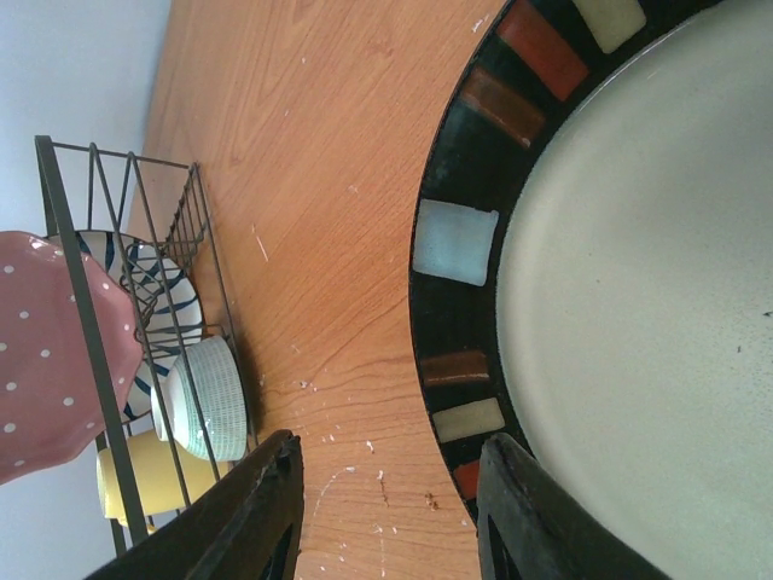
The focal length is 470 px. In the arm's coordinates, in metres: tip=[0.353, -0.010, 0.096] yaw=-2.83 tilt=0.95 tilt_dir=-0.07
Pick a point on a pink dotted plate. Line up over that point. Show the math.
Pink dotted plate: pixel (50, 399)
Going straight down, the gripper lands at: (600, 367)
Gap right in the picture ~ -0.377 m
Gap up in the picture ~ -0.100 m
Picture right, in the arm's axes = (cos(yaw), sin(yaw)) = (cos(-2.83), sin(-2.83)) = (-0.952, -0.307)
Picture up, in the arm's axes = (-sin(yaw), cos(yaw)) = (0.307, -0.952)
Move = gap right * picture right + gap up * picture up = -0.377 * (-0.952, -0.307) + (-0.100) * (0.307, -0.952) = (0.328, 0.211) m
Goal = tip + move = (0.353, -0.010) + (0.328, 0.211) = (0.681, 0.201) m
Distance to move = sqrt(0.328**2 + 0.211**2) = 0.390 m
Lined up to begin with (within 0.02 m)? 0.390 >= 0.02, so no
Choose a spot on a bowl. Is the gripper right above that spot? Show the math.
Bowl: pixel (213, 367)
Going straight down, the gripper lands at: (600, 367)
Gap right in the picture ~ -0.314 m
Gap up in the picture ~ -0.081 m
Picture right, in the arm's axes = (cos(yaw), sin(yaw)) = (cos(-2.83), sin(-2.83)) = (-0.952, -0.307)
Picture up, in the arm's axes = (-sin(yaw), cos(yaw)) = (0.307, -0.952)
Move = gap right * picture right + gap up * picture up = -0.314 * (-0.952, -0.307) + (-0.081) * (0.307, -0.952) = (0.274, 0.174) m
Goal = tip + move = (0.353, -0.010) + (0.274, 0.174) = (0.627, 0.164) m
Distance to move = sqrt(0.274**2 + 0.174**2) = 0.325 m
Lined up (within 0.02 m)? 0.325 >= 0.02, so no
